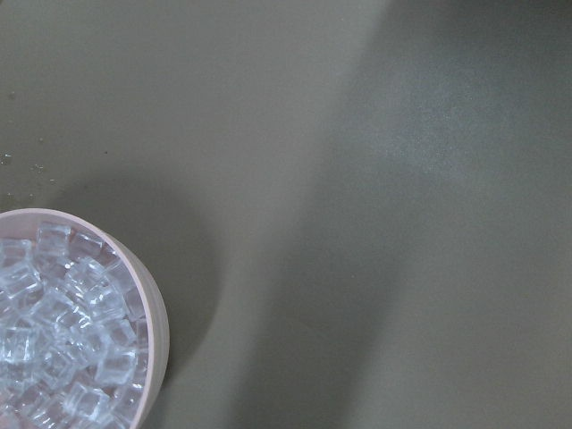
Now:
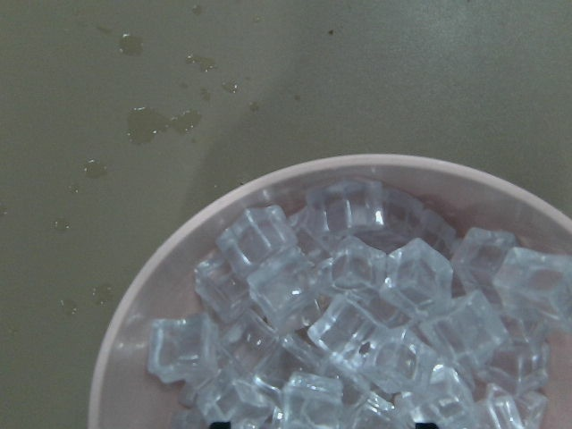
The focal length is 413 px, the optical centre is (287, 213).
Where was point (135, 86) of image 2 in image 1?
[4, 181]
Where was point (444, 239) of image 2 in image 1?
[104, 257]
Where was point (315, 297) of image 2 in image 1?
[36, 287]
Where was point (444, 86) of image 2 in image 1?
[161, 180]
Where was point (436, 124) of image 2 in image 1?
[156, 201]
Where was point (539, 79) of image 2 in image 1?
[211, 176]
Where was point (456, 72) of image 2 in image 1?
[167, 173]
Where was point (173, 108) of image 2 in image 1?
[22, 193]
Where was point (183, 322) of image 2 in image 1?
out of view
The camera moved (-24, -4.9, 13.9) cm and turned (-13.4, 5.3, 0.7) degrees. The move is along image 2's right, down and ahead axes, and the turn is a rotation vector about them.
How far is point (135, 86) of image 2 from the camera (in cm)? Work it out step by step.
Same point in image 1: (4, 181)
Lens distortion: small
Corrected for the turn = (4, 181) rotated by (13.4, -5.3, -0.7) degrees = (-73, 78)
Parallax in x = -73 - 135 = -208 px
Pixels from centre = -73 - 287 = -360 px
Depth = (focal length * move right - pixels from centre * move ahead) / parallax = (413 * (-24) - (-360) * 13.9) / (-208) = (-9912 - (-5004)) / (-208) = -4908 / (-208) = 23.6 cm
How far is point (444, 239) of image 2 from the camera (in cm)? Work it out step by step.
Same point in image 1: (104, 257)
Lens distortion: small
Corrected for the turn = (104, 257) rotated by (13.4, -5.3, -0.7) degrees = (56, 162)
Parallax in x = 56 - 444 = -388 px
Pixels from centre = 56 - 287 = -231 px
Depth = (focal length * move right - pixels from centre * move ahead) / parallax = (413 * (-24) - (-231) * 13.9) / (-388) = (-9912 - (-3210.9)) / (-388) = -6701.1 / (-388) = 17.3 cm
